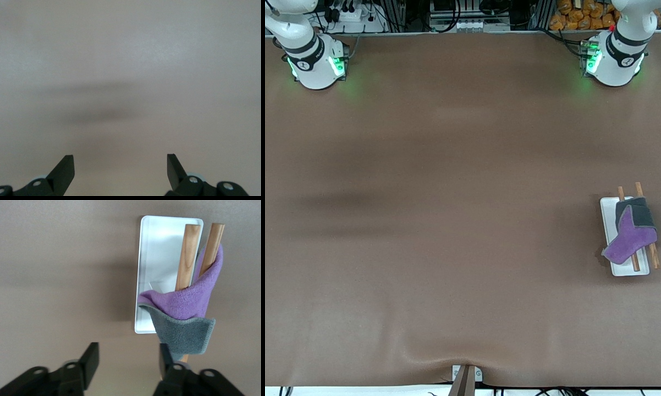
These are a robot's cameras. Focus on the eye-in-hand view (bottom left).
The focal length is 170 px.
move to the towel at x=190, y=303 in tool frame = right by 3 inches, up by 2 inches and forward by 1 inch
